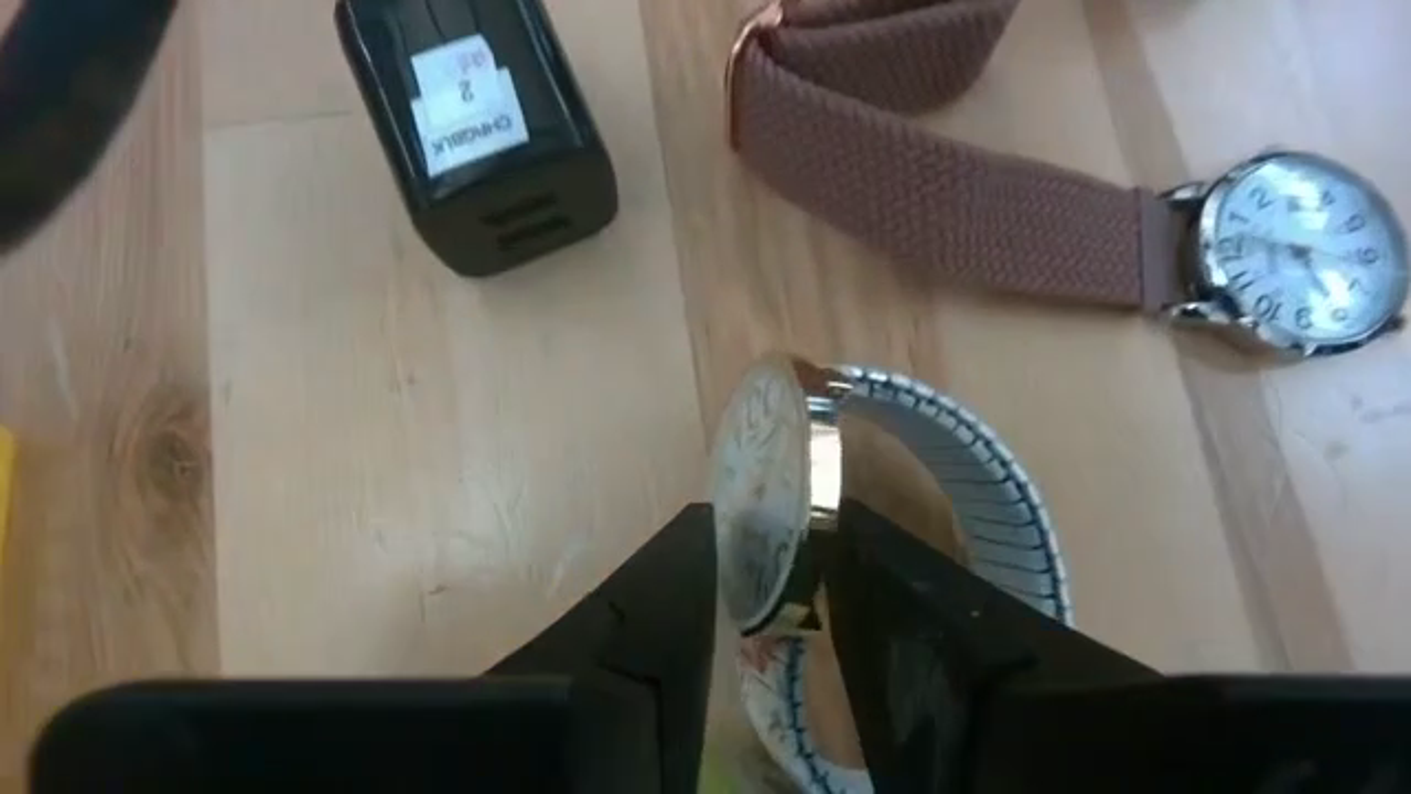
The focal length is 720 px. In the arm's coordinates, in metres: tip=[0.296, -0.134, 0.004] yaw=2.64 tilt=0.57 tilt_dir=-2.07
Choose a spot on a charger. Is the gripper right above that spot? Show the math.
Charger: at (472, 98)
Going straight down, the gripper lands at: (776, 528)
Gap right in the image ≈ -0.043 m
Gap up in the image ≈ 0.061 m
Image right, in the arm's axes = (cos(yaw), sin(yaw)) = (cos(2.64), sin(2.64)) = (-0.877, 0.481)
Image up, in the arm's axes = (-sin(yaw), cos(yaw)) = (-0.481, -0.877)
Move = gap right × image right + gap up × image up = -0.043 × (-0.877, 0.481) + 0.061 × (-0.481, -0.877) = (0.008, -0.074) m
Target = tip + move = (0.296, -0.134) + (0.008, -0.074) = (0.304, -0.208) m
Distance to move = √(0.008² + (-0.074)²) = 0.074 m
Lined up (within 0.02 m)? 0.074 ≥ 0.02, so no
